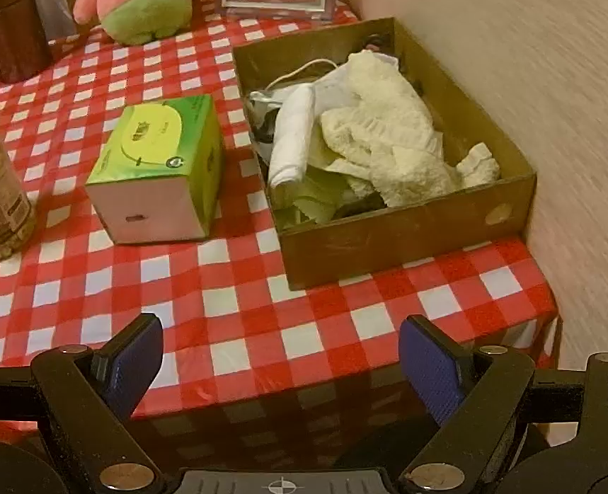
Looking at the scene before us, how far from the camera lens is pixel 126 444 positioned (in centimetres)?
7.1

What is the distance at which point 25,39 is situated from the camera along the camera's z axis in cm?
75.9

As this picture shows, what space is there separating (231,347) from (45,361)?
307 mm

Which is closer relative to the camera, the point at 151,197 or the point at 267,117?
the point at 151,197

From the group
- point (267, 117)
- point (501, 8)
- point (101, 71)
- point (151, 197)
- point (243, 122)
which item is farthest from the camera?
point (101, 71)

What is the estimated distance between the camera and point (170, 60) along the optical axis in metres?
0.754

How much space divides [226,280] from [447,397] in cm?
34.9

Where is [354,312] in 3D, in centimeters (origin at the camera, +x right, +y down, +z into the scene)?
(3.9, 5.1, 40.9)

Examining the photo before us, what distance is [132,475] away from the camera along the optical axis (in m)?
0.064

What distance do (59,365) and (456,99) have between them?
496mm

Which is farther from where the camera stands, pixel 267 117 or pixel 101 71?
pixel 101 71

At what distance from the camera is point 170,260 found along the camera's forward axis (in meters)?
0.467

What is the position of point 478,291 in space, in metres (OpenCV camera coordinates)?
(0.139, 0.037, 0.408)

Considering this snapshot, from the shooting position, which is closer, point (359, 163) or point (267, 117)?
point (359, 163)

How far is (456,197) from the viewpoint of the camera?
39.5 centimetres

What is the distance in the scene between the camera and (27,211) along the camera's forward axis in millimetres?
516

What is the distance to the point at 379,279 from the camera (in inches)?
16.86

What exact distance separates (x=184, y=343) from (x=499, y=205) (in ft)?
0.899

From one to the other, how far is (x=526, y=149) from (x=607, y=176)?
11.0 centimetres

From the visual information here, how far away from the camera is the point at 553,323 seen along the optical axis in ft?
1.306

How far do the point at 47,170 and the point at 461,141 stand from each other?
486 mm

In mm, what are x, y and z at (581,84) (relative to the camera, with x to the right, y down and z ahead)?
(185, -103, 305)

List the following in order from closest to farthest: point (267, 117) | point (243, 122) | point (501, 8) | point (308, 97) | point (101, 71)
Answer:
1. point (501, 8)
2. point (308, 97)
3. point (267, 117)
4. point (243, 122)
5. point (101, 71)
